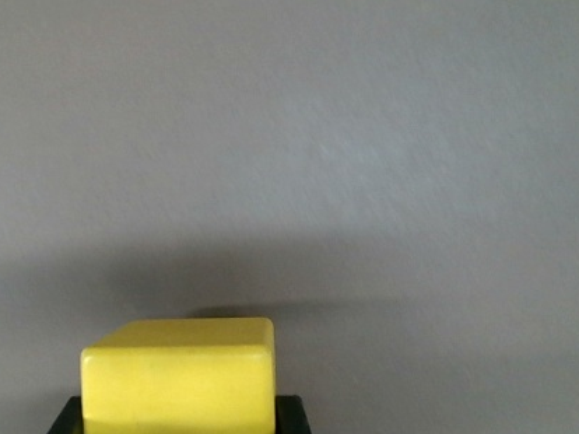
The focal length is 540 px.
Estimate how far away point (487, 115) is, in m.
0.186
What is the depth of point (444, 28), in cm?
18.7
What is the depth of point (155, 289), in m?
0.198
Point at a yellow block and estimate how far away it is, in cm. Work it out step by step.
Location: (178, 391)
Edges: (85, 433), (273, 430)
Size in the image = sqrt((273 - 85)^2 + (433 - 430)^2) = 188 px
Real size ≈ 4.8 cm
Depth = focal length * real size / size in the image = 540 * 4.8 / 188 = 13.8 cm
